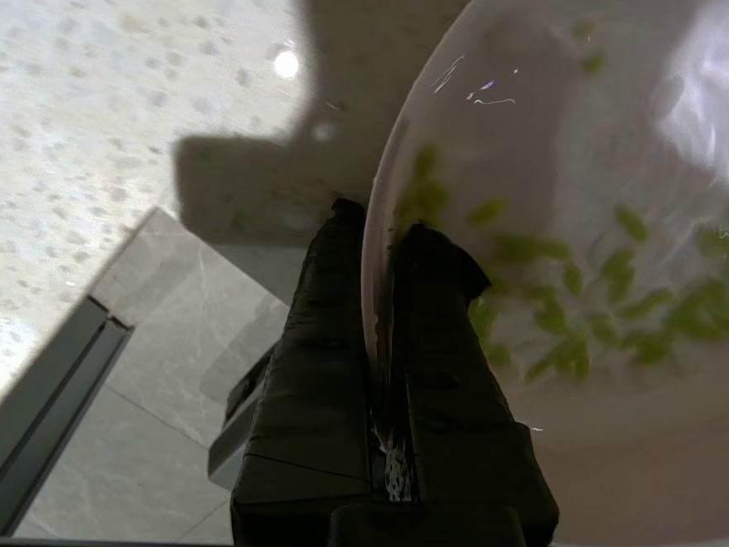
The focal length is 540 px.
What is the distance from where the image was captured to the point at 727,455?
167 millimetres

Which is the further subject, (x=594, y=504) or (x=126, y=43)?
(x=594, y=504)

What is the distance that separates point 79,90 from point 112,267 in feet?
0.16

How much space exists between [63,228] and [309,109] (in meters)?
0.07

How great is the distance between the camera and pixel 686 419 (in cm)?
17.2

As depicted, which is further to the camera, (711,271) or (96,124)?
(711,271)

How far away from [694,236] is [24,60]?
17.3 centimetres

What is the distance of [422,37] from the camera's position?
12.0cm

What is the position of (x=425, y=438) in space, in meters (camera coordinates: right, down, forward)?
(0.009, 0.024, 0.081)

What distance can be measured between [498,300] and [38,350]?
13.7 centimetres

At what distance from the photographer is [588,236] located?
0.489 feet

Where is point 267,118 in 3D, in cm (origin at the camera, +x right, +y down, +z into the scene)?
(-2.3, -3.7, 12.9)

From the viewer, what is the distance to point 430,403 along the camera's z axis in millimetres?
88

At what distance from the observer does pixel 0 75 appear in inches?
4.82

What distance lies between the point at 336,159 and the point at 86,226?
0.07 metres

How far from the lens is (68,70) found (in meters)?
0.12

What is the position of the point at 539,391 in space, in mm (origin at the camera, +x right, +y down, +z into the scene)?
(51, 35, 166)

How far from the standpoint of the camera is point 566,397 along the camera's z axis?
0.17 meters

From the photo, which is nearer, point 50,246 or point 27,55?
point 27,55

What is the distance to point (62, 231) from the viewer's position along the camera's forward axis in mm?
143

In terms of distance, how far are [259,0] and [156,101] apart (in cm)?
3.4
